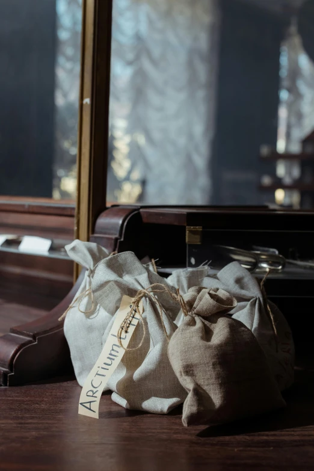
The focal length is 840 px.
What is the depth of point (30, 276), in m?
1.17
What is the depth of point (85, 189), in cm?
102.5
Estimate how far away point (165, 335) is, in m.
0.84
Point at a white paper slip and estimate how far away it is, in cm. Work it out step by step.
Position in the image: (108, 360)
Edges: (83, 415), (132, 299)
Apparent span = √((132 − 83)² + (415 − 299)²) = 126 px
Actual span ≈ 12.2 cm
Distance from the camera = focal length × actual span / apparent span = 840 × 12.2 / 126 = 81.3 cm
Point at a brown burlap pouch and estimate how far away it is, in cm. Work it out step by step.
Position in the image: (219, 362)
Edges: (193, 287), (240, 417)
Apparent span = √((240 − 193)² + (417 − 287)²) = 138 px
Actual span ≈ 12.9 cm
Distance from the camera = focal length × actual span / apparent span = 840 × 12.9 / 138 = 78.5 cm
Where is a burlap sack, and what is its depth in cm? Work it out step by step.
Position in the image: (151, 357)
Edges: (122, 253), (157, 412)
Apparent span = √((157 − 122)² + (412 − 253)²) = 163 px
Actual span ≈ 16.3 cm
Distance from the camera = focal length × actual span / apparent span = 840 × 16.3 / 163 = 84.0 cm
